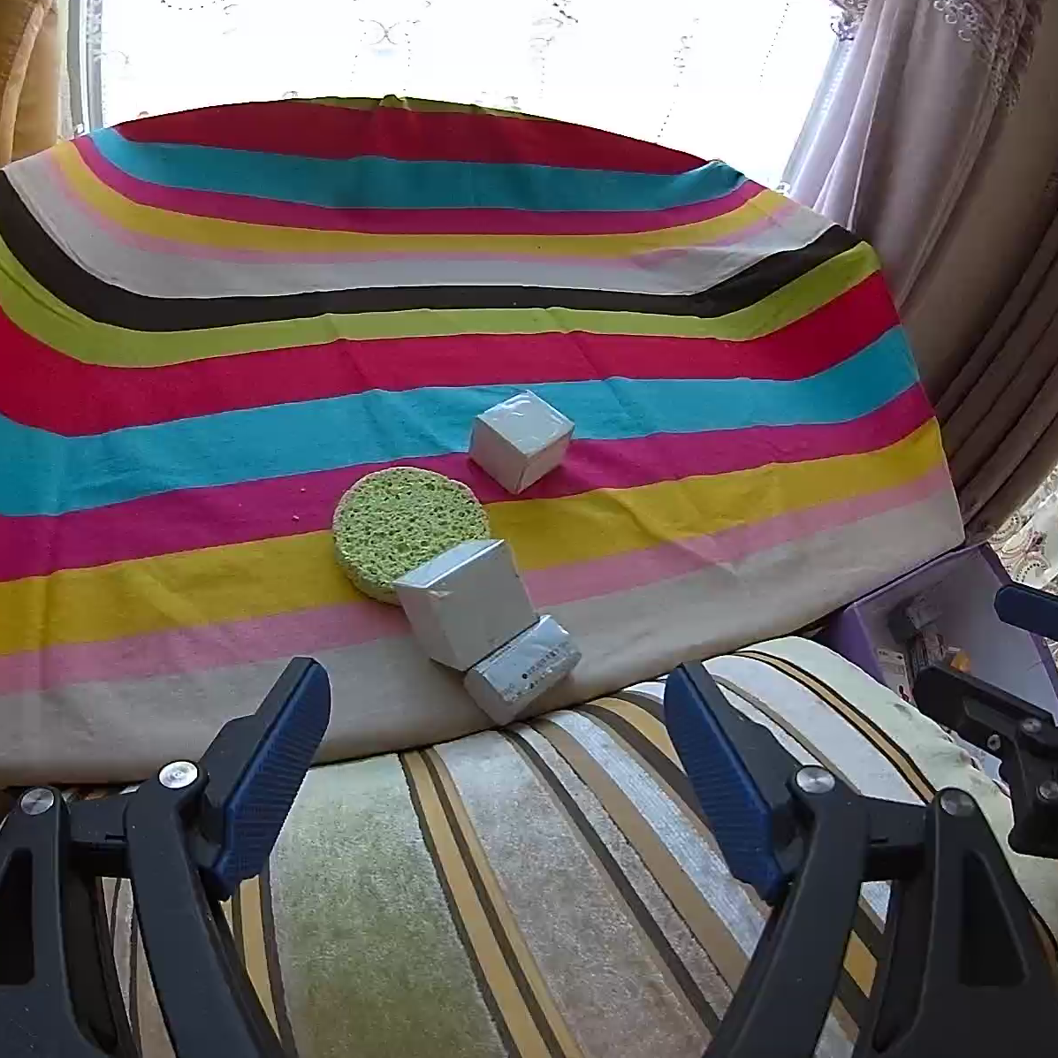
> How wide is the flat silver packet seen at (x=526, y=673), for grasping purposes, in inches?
It's about 1.1 inches across.
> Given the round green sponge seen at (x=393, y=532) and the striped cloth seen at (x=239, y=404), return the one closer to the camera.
Looks like the round green sponge.
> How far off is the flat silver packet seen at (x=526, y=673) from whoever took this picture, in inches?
Roughly 8.5 inches.
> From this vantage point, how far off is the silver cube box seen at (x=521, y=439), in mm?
292 millimeters or so.
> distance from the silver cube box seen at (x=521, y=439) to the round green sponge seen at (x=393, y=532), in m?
That's roughly 0.086 meters.
